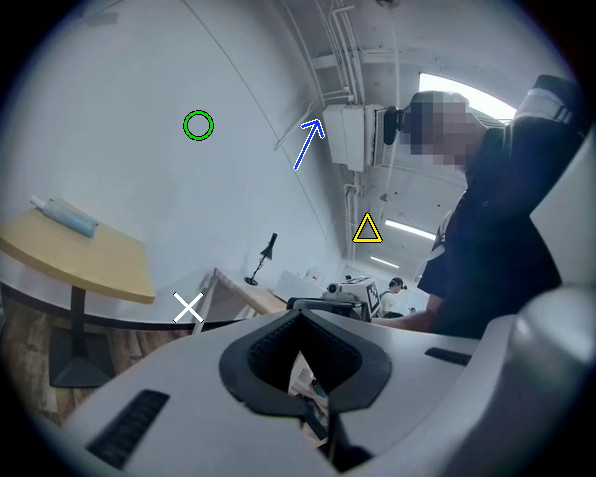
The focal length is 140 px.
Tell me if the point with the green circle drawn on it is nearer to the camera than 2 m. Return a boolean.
True

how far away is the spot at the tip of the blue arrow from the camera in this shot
~1.80 m

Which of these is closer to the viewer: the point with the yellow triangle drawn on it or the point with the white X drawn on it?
The point with the white X drawn on it

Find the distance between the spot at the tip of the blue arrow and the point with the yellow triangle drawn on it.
~4.47 m

